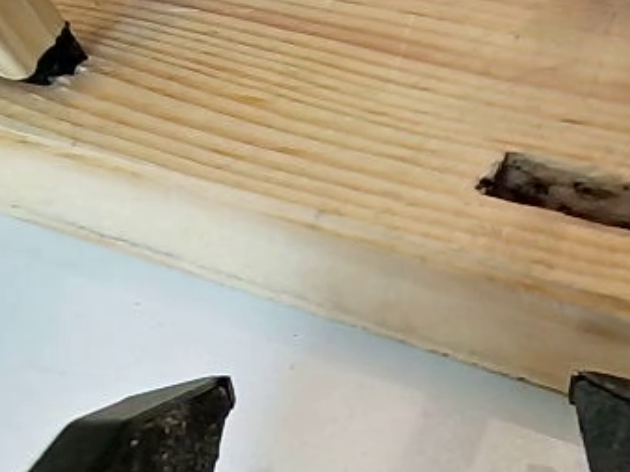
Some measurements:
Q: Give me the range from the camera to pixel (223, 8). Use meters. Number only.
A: 0.190
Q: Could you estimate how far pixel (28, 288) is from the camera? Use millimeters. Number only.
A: 156
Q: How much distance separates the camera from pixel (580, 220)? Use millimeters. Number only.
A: 112
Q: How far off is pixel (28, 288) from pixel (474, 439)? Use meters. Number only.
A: 0.120
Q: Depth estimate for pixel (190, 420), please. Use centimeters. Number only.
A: 8.2
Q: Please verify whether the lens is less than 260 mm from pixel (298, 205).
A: yes
